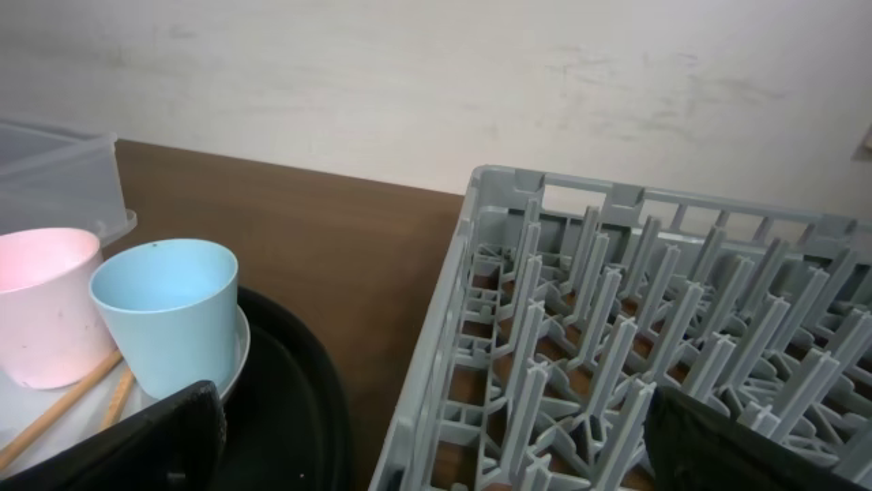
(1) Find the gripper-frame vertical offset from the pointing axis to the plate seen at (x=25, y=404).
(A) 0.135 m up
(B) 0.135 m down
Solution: (B)
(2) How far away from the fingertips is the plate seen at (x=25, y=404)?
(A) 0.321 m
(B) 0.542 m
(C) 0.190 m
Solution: (A)
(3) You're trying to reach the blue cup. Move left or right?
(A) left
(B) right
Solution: (A)
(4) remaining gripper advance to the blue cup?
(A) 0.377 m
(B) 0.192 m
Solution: (B)
